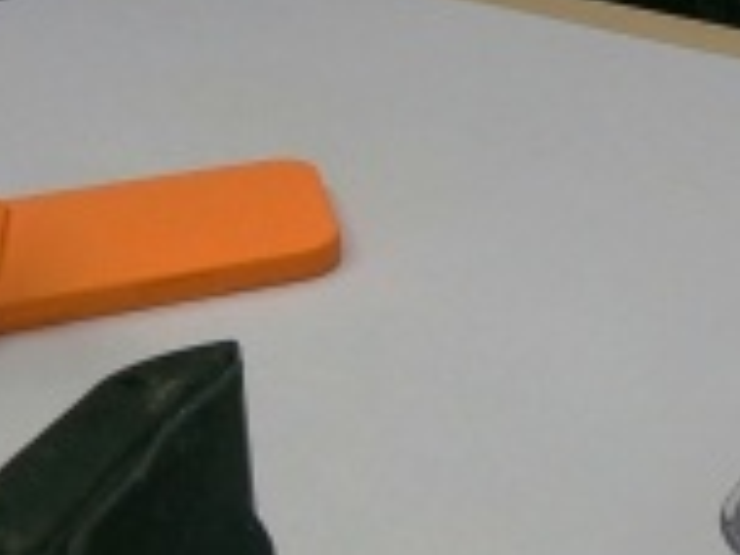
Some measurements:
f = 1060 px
### Please compare the spot at pixel x=679, y=206 and the spot at pixel x=31, y=31 and say which is nearer to the camera.
The spot at pixel x=679, y=206.

### Which has the larger distance to the camera, the spot at pixel x=508, y=348 or the spot at pixel x=299, y=31?
The spot at pixel x=299, y=31.

### Estimate the distance from the camera to the spot at pixel x=708, y=348. A rough figure will do.
~30 cm.

### Kindly provide the distance between the spot at pixel x=708, y=348 and the spot at pixel x=65, y=523. A rough figure will do.
~26 cm.

### Quick one: depth of the spot at pixel x=104, y=182? A rough figure will do.
~44 cm.

### What's the camera depth reading for the spot at pixel x=65, y=523? A rough figure will do.
~7 cm.

